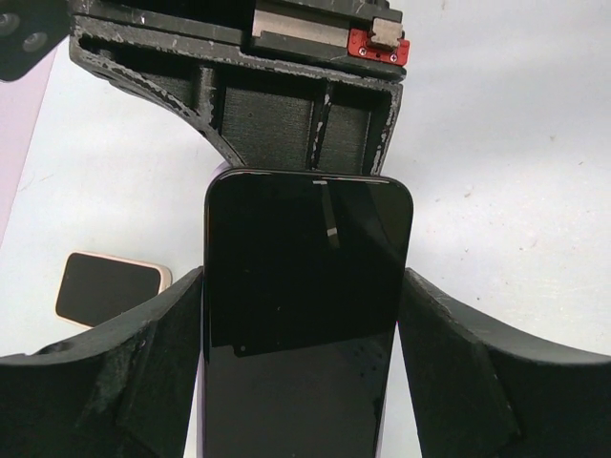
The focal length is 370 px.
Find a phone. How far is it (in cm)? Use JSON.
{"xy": [306, 253], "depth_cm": 13.2}
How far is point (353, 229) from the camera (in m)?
0.134
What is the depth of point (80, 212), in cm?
42.9
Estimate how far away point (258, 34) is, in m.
0.111
